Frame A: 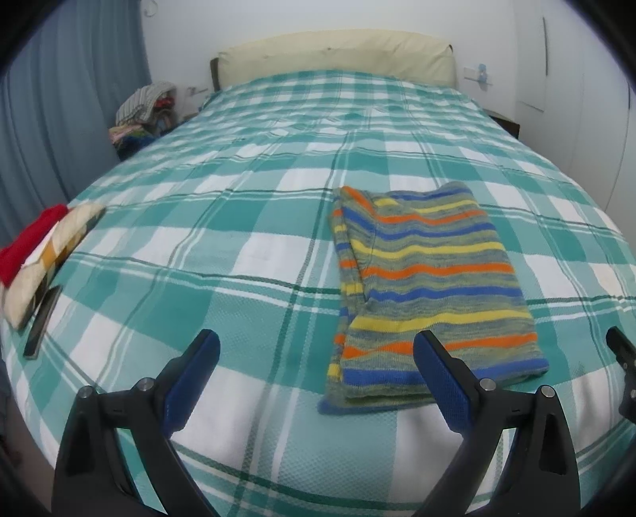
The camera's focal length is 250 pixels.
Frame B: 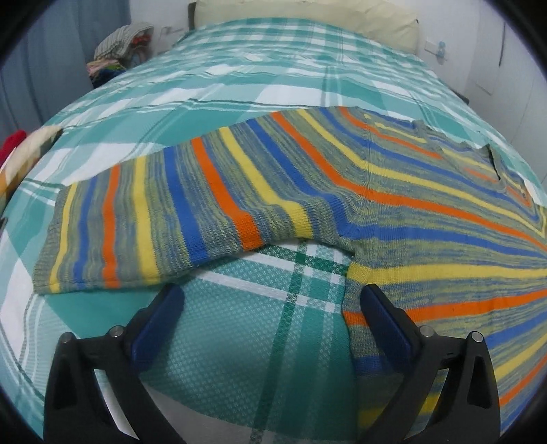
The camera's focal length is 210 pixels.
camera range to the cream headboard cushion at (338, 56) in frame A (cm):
108.7
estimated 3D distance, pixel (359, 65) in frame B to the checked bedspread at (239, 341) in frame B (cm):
82.4
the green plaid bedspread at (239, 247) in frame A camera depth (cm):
27.0
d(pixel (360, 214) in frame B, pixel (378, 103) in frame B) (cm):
22.0
